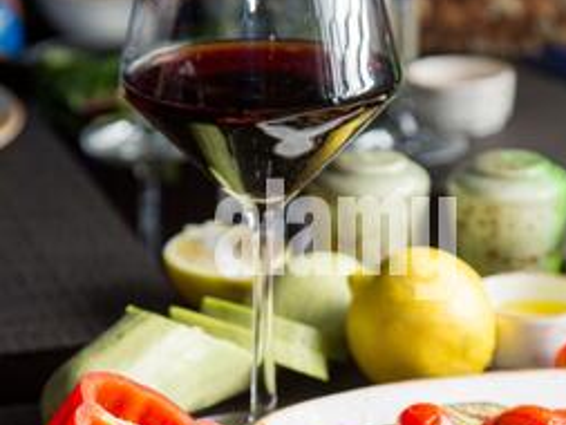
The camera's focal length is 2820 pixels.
distance camera the whole lemon seen at x=421, y=318
123.0 cm
Does the whole lemon seen at x=421, y=318 fit in 10 cm of space side to side?
Yep
Work out how far the wine glass seen at x=260, y=52 is from the camera's viewpoint.
113.8 cm
